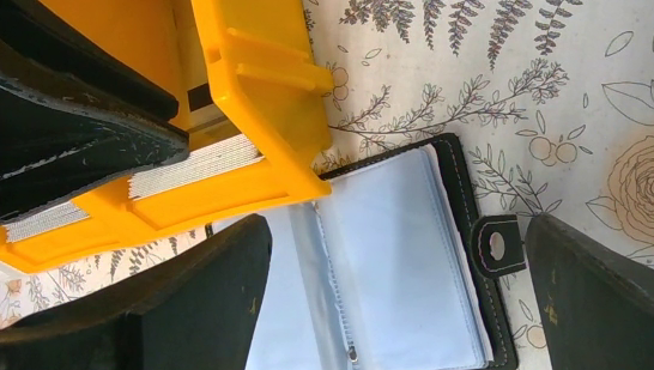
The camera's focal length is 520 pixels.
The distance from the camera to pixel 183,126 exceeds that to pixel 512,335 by 10.2 centimeters.
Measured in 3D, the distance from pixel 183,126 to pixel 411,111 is 14.3 centimeters.
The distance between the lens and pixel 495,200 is 21.3 centimeters.
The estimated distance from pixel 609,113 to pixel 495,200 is 5.7 centimeters.
